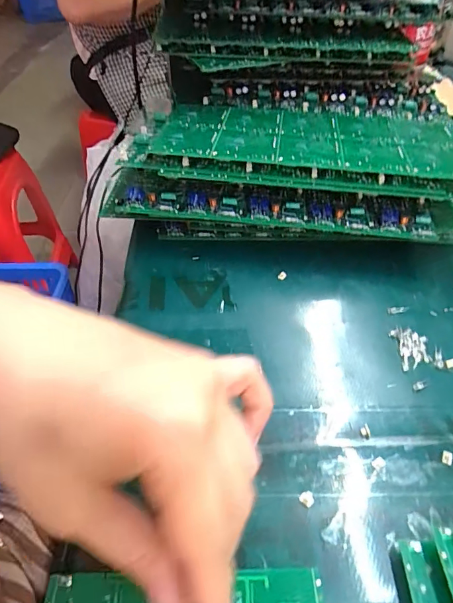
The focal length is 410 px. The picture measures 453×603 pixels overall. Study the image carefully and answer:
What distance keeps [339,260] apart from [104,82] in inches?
36.93

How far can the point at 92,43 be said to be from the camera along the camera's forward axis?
38.90 inches

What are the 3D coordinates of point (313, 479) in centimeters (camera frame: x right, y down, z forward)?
(4.2, 8.6, 19.6)

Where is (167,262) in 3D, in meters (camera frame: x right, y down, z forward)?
(-0.044, -0.030, 0.305)

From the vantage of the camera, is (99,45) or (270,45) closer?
(270,45)

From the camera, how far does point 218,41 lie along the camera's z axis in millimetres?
339

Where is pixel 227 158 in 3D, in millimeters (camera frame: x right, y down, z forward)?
(1, -99, 281)

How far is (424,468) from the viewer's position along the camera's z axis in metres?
0.20

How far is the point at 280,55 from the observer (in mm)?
352

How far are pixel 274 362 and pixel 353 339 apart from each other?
0.05 meters

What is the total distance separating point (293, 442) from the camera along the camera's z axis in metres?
0.21

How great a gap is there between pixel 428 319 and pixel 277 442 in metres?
0.13

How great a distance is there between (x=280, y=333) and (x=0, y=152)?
0.95 meters

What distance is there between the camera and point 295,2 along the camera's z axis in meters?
0.34

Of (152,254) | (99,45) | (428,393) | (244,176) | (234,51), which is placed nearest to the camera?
(428,393)

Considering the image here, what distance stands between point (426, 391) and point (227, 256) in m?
0.16

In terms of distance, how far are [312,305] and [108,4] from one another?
2.827ft

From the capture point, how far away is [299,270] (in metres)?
0.29

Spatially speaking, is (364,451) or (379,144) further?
(379,144)

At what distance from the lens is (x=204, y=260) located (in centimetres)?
30.3

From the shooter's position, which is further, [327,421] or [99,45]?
[99,45]

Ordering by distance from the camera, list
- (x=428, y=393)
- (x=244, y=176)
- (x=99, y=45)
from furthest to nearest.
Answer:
(x=99, y=45)
(x=244, y=176)
(x=428, y=393)

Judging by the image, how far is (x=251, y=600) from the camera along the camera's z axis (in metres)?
0.16
